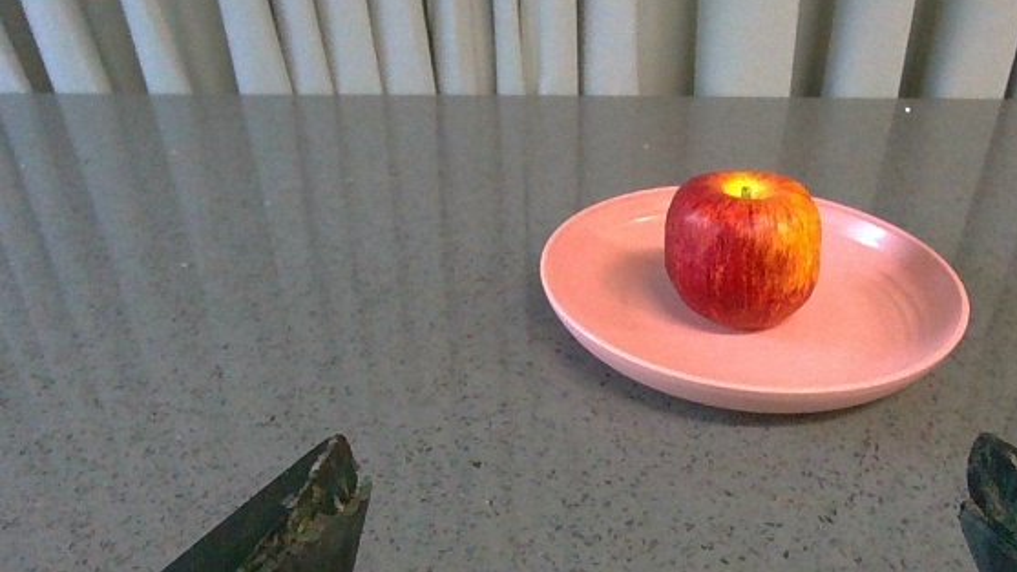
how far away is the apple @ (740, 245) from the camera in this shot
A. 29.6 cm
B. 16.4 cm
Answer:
A
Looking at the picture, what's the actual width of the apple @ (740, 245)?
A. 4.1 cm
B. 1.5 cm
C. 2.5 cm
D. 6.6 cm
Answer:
D
